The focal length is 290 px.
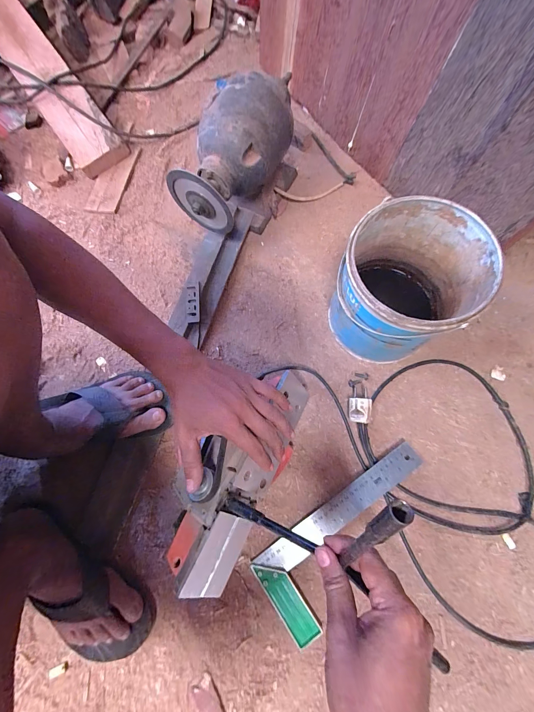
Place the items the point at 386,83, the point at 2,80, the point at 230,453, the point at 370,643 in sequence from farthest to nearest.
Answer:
the point at 2,80, the point at 386,83, the point at 230,453, the point at 370,643

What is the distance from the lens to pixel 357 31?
1.670ft

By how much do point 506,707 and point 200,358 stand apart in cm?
61.9

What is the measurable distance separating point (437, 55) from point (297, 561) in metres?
0.775

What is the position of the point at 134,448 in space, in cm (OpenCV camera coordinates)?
(-22.5, 15.7, 49.5)

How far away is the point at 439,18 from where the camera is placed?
0.404 meters

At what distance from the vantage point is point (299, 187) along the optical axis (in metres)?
0.636

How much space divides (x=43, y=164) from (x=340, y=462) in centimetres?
93.9

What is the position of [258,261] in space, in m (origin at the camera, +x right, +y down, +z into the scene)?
(-0.018, -0.189, 0.581)

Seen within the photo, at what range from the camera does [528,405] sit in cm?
49.7

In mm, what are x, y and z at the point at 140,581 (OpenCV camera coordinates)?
(-190, 340, 440)

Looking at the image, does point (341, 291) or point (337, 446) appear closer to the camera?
point (341, 291)

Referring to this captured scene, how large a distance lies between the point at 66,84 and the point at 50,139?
12.9 cm

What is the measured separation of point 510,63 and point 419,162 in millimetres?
166

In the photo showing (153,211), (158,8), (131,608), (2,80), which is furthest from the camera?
(158,8)

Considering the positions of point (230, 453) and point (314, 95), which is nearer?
point (230, 453)

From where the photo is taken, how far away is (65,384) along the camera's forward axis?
538mm

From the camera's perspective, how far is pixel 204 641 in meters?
0.419

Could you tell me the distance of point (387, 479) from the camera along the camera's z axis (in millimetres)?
450

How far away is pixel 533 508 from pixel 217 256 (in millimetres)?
666

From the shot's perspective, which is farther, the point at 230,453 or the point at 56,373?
the point at 56,373

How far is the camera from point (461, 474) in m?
0.466

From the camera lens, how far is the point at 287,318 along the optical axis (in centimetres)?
54.4
